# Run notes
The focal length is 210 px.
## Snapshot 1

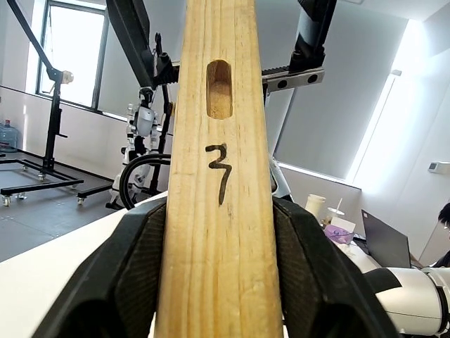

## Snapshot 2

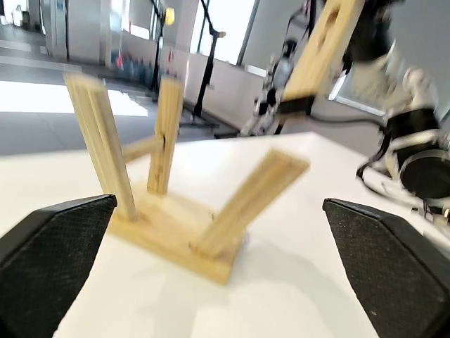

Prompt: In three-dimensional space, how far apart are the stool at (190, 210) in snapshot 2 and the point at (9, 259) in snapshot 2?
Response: 33.9 centimetres.

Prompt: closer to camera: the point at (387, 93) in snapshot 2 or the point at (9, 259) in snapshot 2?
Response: The point at (9, 259) in snapshot 2.

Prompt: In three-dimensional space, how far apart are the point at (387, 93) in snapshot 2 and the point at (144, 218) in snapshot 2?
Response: 40.5 centimetres.

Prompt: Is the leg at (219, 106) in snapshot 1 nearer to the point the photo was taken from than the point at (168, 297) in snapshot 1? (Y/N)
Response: N.

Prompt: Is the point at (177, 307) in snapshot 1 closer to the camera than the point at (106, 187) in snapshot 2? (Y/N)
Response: Y.

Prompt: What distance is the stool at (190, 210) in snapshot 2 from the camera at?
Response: 38.8 centimetres.

